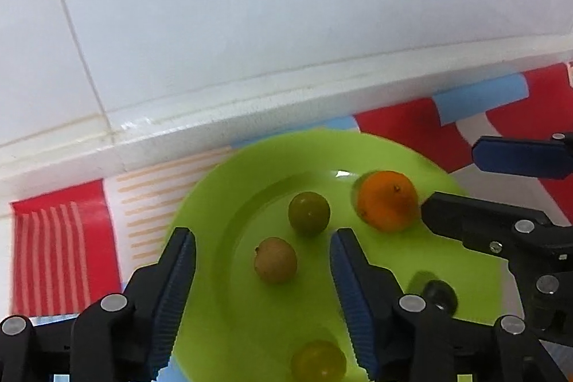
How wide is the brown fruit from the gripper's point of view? 25 millimetres
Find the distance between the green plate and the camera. 224 millimetres
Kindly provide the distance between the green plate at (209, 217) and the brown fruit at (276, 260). 56 millimetres
